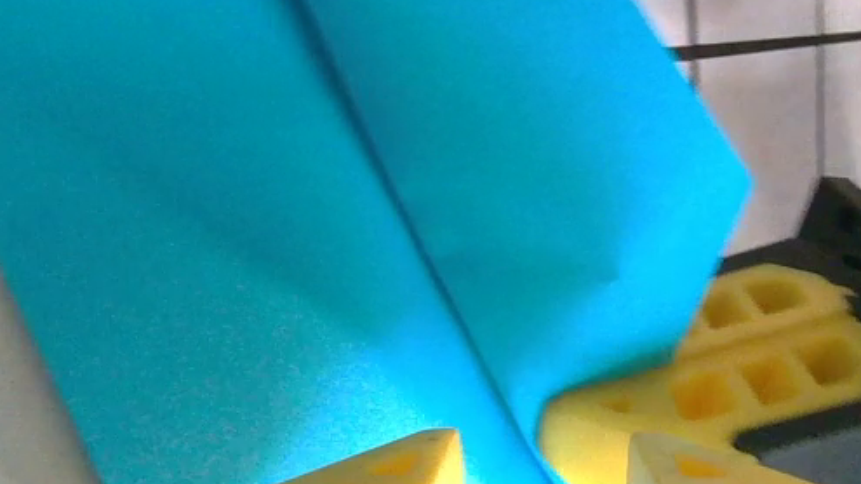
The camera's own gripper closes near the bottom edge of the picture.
> How should I move — left/right, up/down — so the gripper aims at the teal-blue paper seen at (352, 168)?
Options: right: 0.029 m, down: 0.031 m | right: 0.029 m, up: 0.031 m | left: 0.029 m, up: 0.031 m | left: 0.029 m, down: 0.031 m
left: 0.029 m, up: 0.031 m
> fingertips to the teal-blue paper seen at (352, 168), forward component along the gripper's pointing direction only?
Options: 0.030 m | 0.015 m
0.030 m
